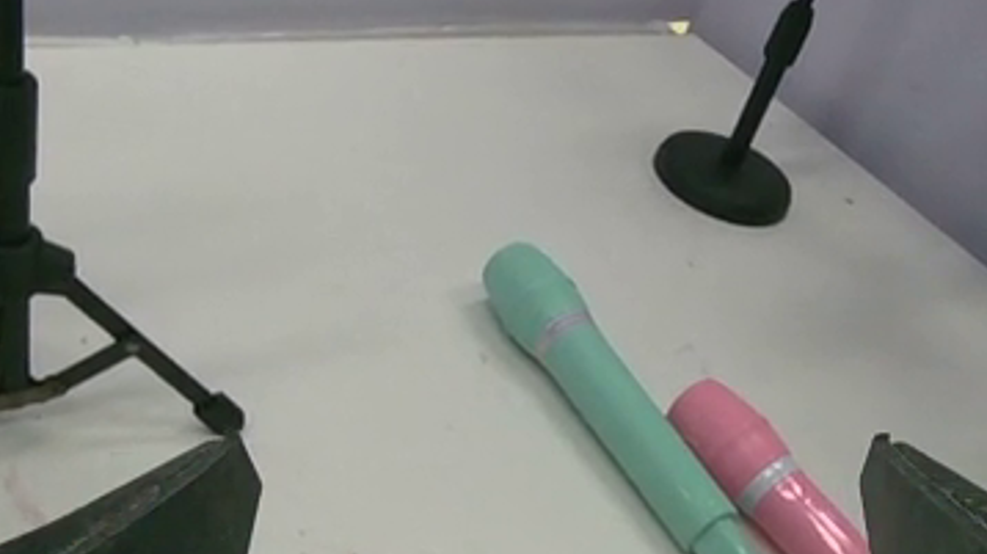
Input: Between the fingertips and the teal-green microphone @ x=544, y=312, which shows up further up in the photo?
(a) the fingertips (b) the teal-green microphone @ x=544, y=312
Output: (b) the teal-green microphone @ x=544, y=312
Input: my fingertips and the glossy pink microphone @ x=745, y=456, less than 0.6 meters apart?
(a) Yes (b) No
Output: (a) Yes
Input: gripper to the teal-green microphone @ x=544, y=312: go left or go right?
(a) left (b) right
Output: (a) left
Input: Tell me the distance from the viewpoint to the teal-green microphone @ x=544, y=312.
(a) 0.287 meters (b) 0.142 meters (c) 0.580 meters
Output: (c) 0.580 meters
